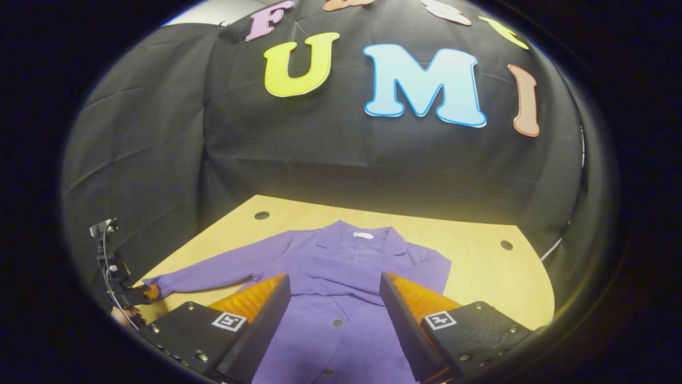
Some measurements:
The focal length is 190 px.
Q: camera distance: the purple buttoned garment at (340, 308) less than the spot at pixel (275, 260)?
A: yes
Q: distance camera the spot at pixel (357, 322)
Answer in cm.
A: 23.0
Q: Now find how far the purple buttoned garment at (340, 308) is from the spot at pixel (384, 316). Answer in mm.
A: 79
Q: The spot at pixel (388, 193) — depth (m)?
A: 0.575
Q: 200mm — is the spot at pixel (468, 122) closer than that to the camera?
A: no
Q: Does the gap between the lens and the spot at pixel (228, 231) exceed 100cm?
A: no
